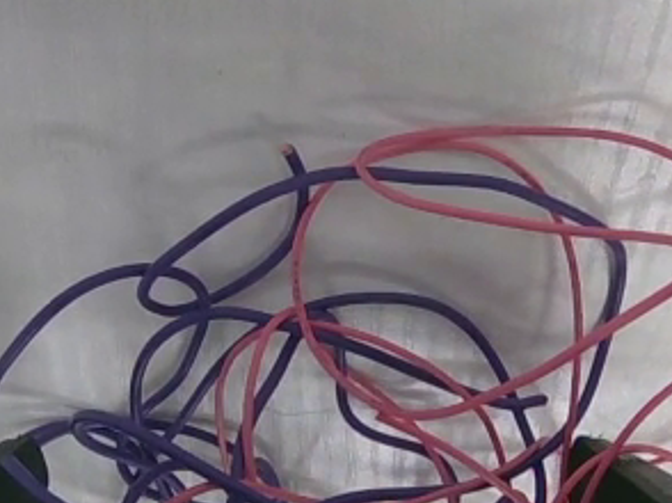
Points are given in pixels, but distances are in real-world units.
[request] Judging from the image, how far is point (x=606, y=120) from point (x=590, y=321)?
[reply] 3.5 cm.
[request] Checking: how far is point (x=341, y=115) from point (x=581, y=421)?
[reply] 7.2 cm.
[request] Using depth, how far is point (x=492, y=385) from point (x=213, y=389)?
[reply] 4.9 cm.
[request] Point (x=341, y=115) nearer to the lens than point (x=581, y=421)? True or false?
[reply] True.
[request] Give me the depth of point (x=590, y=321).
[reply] 15.0 cm.
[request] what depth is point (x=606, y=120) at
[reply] 13.3 cm.
